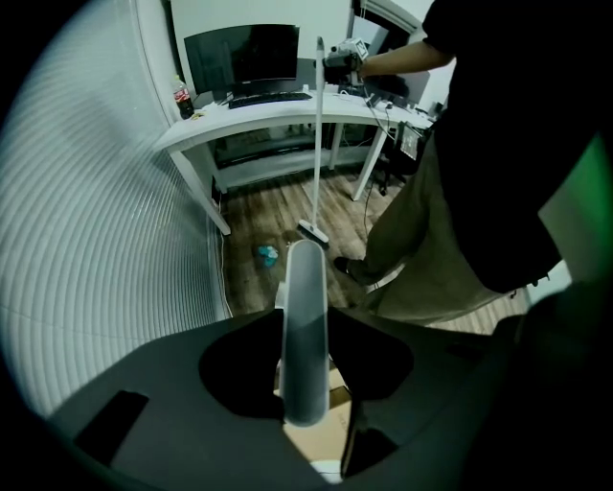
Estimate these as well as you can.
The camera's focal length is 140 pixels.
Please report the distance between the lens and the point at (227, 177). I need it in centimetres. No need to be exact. 119 cm
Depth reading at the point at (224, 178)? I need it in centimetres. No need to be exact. 118 cm
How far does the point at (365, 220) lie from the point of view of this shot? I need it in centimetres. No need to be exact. 112 cm
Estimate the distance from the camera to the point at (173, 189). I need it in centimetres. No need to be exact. 56 cm
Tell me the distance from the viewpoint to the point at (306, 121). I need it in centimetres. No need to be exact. 53 cm
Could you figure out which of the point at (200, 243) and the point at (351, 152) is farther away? the point at (351, 152)
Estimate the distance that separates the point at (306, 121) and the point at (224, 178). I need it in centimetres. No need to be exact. 99 cm
